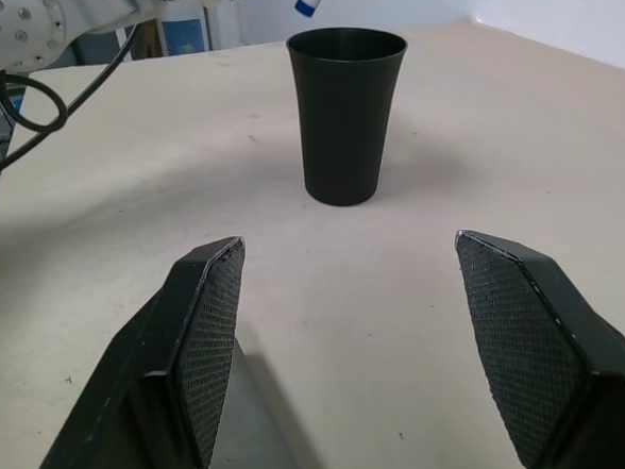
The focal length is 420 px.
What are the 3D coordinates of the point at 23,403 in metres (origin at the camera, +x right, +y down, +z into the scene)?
(-0.141, 0.082, 0.205)

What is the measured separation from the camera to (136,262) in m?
0.28

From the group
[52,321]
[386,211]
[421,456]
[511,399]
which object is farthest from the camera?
[386,211]

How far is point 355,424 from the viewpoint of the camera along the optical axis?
19.1 centimetres

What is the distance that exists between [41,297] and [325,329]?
176 millimetres

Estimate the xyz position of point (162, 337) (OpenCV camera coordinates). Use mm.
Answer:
(-23, 16, 64)

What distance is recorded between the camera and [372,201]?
0.32m

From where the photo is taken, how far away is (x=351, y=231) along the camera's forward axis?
0.969 ft

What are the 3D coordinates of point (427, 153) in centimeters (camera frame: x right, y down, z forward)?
(10.1, -7.1, 37.0)

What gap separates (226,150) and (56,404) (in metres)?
0.25

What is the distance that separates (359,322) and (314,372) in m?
0.04

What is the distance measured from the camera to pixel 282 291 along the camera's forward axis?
9.99 inches

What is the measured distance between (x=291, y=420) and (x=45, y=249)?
21.6 centimetres

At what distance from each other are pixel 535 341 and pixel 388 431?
5.37 inches

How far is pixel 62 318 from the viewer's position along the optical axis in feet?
0.80

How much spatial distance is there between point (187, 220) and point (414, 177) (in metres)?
0.18

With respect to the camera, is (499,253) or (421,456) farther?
(421,456)

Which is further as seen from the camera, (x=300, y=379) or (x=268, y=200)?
(x=268, y=200)

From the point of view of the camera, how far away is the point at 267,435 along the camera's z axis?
0.618 ft

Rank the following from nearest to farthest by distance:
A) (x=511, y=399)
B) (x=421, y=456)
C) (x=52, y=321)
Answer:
(x=511, y=399), (x=421, y=456), (x=52, y=321)

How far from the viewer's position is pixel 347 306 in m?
0.24

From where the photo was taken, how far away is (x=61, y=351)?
227 mm

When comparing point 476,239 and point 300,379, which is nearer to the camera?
point 476,239
